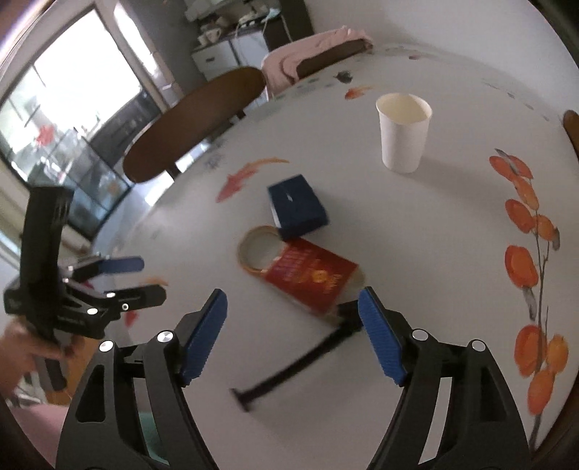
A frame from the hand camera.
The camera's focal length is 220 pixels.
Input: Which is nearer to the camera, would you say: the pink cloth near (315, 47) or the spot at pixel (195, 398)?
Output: the spot at pixel (195, 398)
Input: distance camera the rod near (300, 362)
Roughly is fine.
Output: 181 millimeters
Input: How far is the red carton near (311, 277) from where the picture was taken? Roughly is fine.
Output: 191 millimeters
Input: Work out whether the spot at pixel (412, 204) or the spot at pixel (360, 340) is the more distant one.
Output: the spot at pixel (412, 204)
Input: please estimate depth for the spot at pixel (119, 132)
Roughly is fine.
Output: 2036 millimeters
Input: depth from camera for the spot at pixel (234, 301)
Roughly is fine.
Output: 231 millimeters
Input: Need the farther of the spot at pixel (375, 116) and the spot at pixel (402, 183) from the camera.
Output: the spot at pixel (375, 116)
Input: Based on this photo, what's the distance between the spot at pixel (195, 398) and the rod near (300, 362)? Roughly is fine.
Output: 133 millimeters
